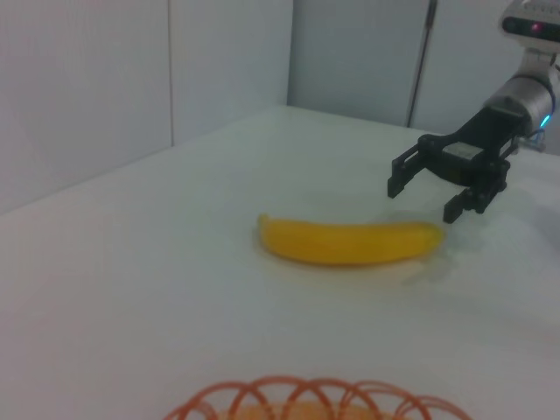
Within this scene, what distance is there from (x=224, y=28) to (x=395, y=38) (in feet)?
1.057

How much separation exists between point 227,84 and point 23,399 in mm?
637

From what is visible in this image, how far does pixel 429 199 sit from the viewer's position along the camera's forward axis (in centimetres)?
66.6

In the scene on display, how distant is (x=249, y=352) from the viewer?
15.04 inches

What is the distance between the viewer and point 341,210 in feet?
2.025

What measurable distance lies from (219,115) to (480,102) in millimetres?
453

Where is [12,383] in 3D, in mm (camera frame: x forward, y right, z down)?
(340, -165, 108)

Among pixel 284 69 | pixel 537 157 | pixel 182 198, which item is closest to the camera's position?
pixel 182 198

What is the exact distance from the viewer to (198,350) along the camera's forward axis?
38.0cm

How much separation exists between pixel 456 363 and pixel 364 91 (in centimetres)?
71.5

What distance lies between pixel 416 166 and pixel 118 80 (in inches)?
14.53

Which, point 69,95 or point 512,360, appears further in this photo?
point 69,95

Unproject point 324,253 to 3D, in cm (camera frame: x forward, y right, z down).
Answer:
(49.1, 4.6, 3.8)

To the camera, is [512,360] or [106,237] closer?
[512,360]

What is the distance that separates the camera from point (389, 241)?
50.2 cm

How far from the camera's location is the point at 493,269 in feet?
1.694

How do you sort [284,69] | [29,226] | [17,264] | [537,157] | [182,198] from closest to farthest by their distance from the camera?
[17,264], [29,226], [182,198], [537,157], [284,69]

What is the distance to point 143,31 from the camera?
67.0 cm

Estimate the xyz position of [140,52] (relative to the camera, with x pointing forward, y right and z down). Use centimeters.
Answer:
(67.5, -16.8, -20.2)

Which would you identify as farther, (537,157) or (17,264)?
(537,157)

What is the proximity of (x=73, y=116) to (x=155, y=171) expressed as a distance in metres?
0.123

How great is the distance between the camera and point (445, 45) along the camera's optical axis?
3.041ft

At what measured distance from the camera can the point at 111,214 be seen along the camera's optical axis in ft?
1.853
